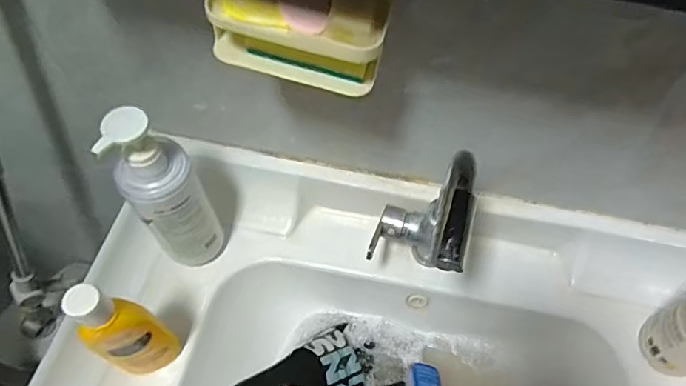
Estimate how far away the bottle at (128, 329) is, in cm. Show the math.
Edge pixels: (63, 294), (170, 364)
Real size ≈ 13.2 cm
Size in the image = √((170 − 63)² + (364 − 294)²) = 128 px
Focal length ≈ 490 px
Depth = focal length × real size / size in the image = 490 × 13.2 / 128 = 50.5 cm
